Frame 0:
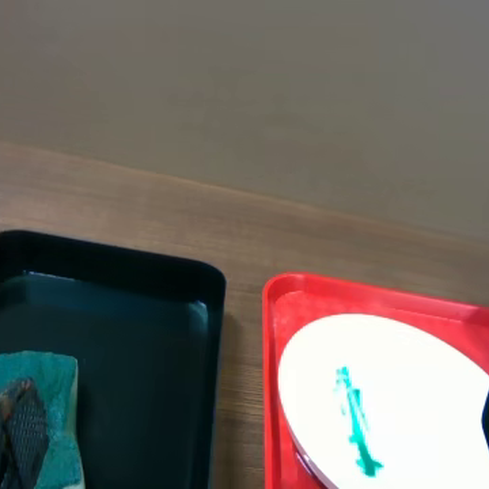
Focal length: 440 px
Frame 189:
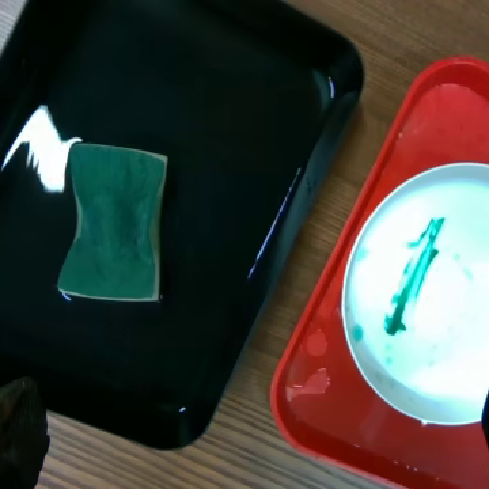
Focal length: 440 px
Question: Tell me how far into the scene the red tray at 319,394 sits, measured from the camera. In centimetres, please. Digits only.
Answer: 31.5

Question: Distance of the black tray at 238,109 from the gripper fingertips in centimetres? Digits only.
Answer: 23.4

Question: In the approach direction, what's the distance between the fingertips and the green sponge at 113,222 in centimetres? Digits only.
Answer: 16.5

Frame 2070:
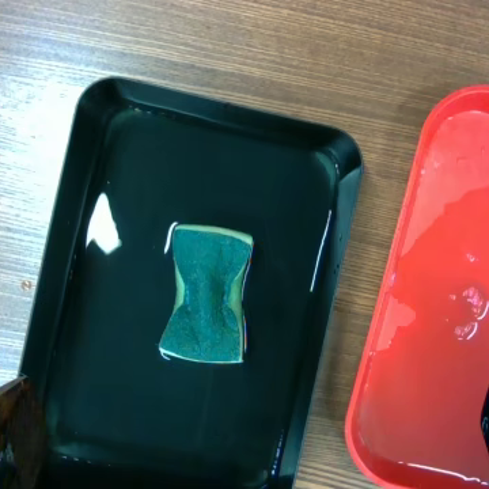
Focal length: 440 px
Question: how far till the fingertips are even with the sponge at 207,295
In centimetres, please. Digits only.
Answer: 17.9

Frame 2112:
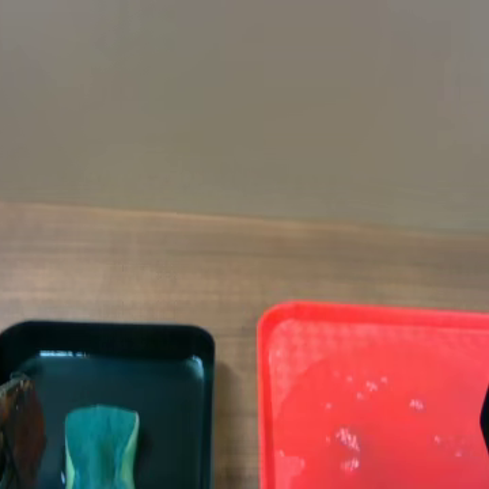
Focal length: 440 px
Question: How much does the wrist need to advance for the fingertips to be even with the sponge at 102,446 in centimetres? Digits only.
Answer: 14.7

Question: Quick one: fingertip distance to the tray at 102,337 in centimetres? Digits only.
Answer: 34.0

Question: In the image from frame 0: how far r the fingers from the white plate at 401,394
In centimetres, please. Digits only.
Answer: 28.4

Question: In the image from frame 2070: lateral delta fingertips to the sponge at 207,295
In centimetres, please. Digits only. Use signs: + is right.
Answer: -3.8

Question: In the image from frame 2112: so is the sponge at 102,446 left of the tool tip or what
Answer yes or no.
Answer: Yes.

